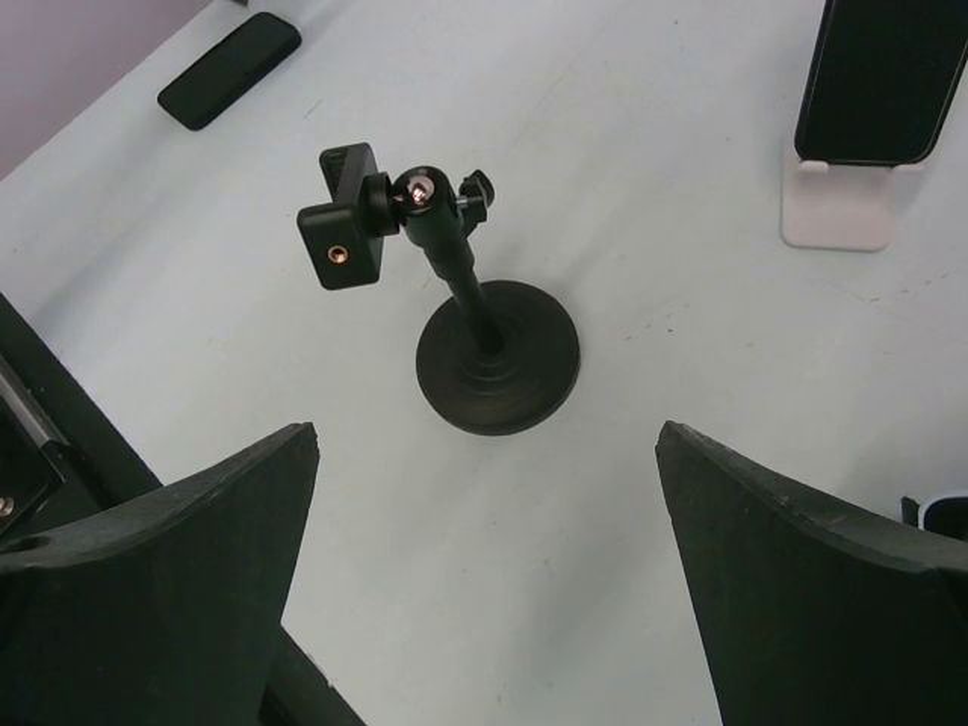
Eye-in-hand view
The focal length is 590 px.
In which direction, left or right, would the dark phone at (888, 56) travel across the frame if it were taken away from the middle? right
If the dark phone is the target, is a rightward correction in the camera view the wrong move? no
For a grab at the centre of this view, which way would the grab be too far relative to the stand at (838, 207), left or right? left
